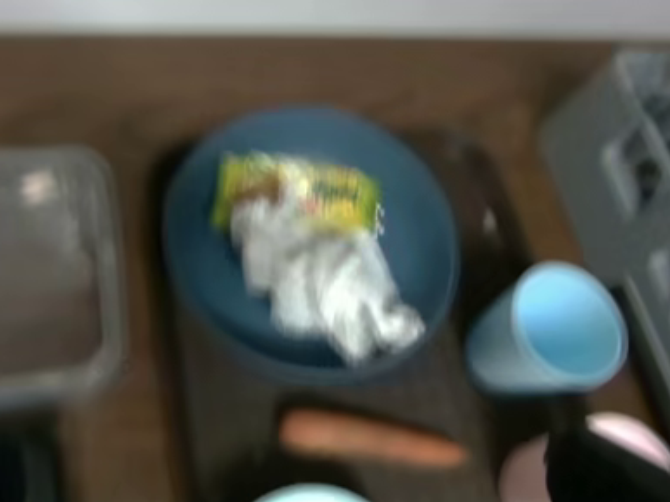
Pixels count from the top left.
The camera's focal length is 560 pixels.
Query: How far would the fingers have to move in a straight line to touch the bowl at pixel 322,134 (m)? Return JSON.
Result: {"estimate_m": 0.359}
